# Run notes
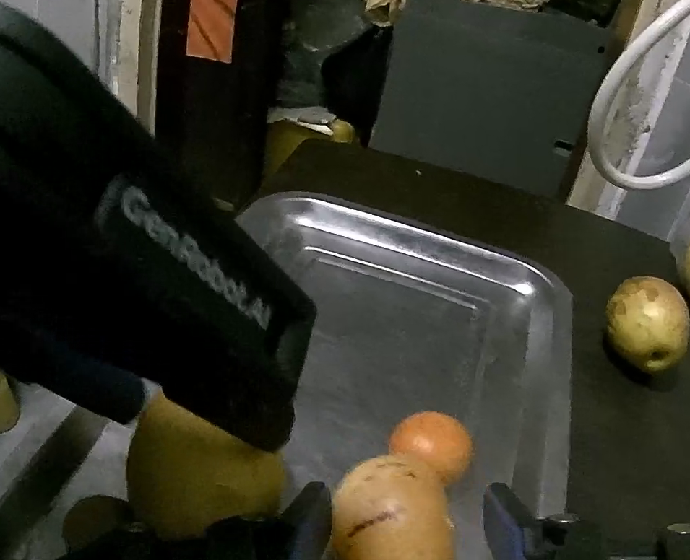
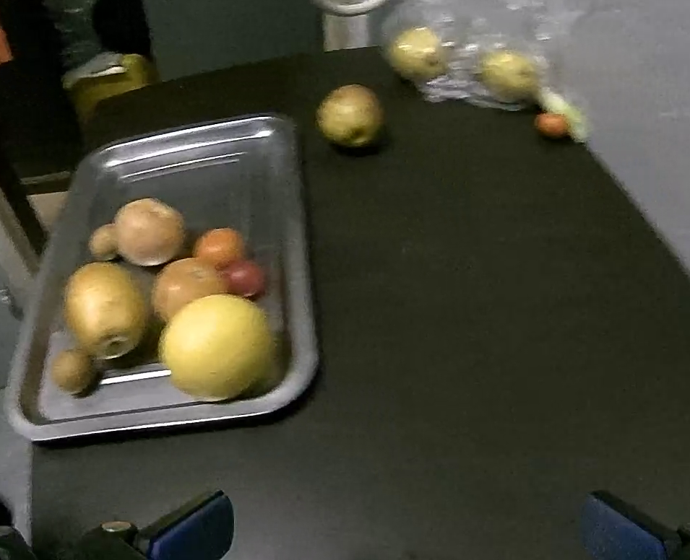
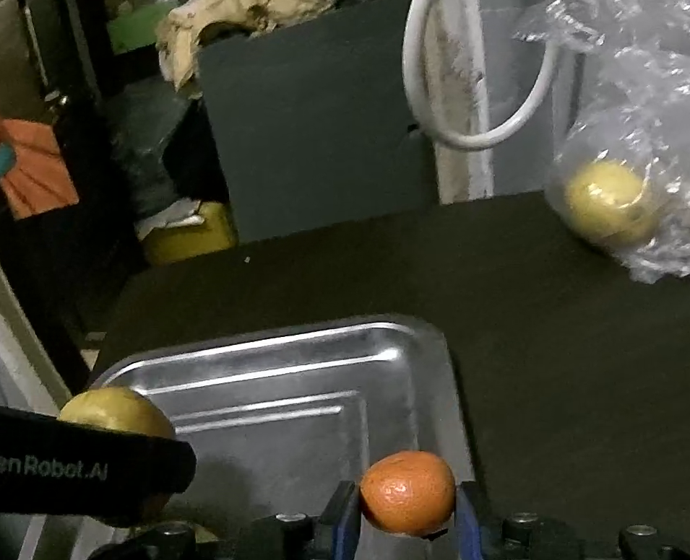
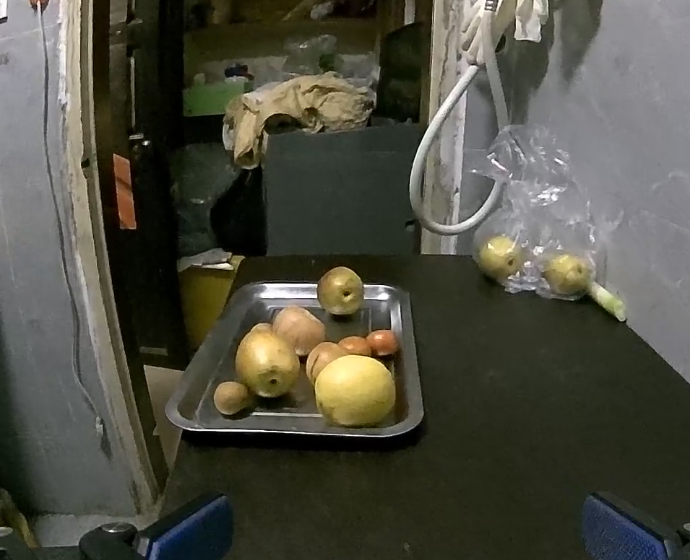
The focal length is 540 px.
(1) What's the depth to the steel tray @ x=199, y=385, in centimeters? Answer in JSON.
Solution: {"value_cm": 46.7}
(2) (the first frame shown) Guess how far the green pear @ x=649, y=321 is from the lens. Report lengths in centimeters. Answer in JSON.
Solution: {"value_cm": 26.4}
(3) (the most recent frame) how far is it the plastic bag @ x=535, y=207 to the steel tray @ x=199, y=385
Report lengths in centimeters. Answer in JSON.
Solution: {"value_cm": 46.8}
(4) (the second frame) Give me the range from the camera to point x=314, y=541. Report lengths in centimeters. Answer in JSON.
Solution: {"value_cm": 25.0}
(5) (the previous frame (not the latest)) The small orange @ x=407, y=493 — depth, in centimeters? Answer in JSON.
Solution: {"value_cm": 13.6}
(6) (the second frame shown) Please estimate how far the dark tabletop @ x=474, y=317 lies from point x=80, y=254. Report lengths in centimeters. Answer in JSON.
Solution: {"value_cm": 31.0}
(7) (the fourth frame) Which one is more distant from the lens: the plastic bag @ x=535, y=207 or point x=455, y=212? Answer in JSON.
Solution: {"value": "point x=455, y=212"}
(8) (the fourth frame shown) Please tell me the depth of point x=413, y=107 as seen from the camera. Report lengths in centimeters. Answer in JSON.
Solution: {"value_cm": 146.6}
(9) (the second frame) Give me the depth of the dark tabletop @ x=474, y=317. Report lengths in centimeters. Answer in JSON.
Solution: {"value_cm": 34.1}
